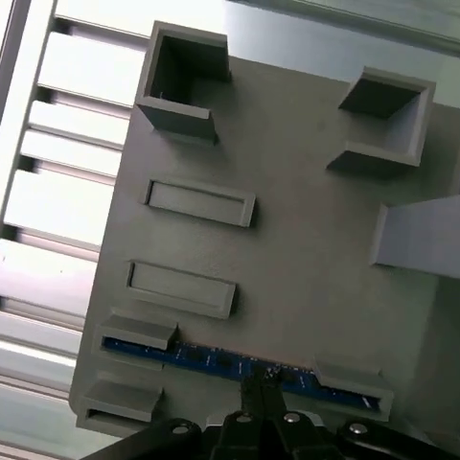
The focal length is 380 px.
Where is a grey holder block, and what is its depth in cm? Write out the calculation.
Position in the image: (388, 104)
Edges: (370, 175), (392, 74)
Apparent span = √((392 − 370)² + (175 − 74)²) = 103 px
Physical span ≈ 4.7 cm
Depth = focal length × physical span / apparent span = 380 × 4.7 / 103 = 17.3 cm
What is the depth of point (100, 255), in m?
0.20
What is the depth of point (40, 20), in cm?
21.0
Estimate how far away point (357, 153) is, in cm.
16.4
